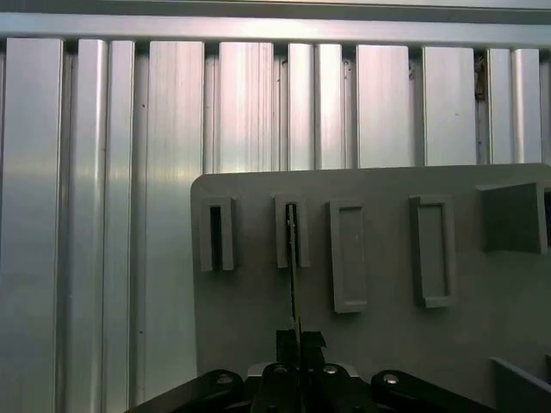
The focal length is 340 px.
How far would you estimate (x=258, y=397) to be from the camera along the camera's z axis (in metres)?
0.096

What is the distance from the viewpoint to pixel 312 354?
5.05 inches

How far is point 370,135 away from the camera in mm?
197

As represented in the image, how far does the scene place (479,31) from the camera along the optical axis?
20.1 cm

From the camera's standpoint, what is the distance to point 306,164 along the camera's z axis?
0.194 metres

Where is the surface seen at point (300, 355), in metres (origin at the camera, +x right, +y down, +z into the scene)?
(0.011, 0.057, 0.135)

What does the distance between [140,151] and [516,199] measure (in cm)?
19.7

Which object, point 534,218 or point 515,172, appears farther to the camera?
point 515,172

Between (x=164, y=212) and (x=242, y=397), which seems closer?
(x=242, y=397)

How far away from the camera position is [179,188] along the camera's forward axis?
0.628 ft

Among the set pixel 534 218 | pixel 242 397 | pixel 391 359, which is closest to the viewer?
pixel 242 397

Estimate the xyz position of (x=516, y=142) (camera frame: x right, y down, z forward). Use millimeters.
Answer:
(143, -41, 200)

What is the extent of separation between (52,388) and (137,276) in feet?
0.244

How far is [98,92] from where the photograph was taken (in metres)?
0.193

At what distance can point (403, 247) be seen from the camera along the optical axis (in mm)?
185

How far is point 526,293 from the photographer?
189mm

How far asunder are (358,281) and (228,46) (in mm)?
150

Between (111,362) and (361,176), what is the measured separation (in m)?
0.171

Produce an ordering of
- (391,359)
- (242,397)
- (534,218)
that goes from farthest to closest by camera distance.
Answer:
(391,359), (534,218), (242,397)

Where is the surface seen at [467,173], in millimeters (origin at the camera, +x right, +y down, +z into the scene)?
(108, -21, 190)

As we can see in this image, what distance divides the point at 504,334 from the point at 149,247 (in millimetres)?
203

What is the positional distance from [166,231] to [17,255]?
8.3cm
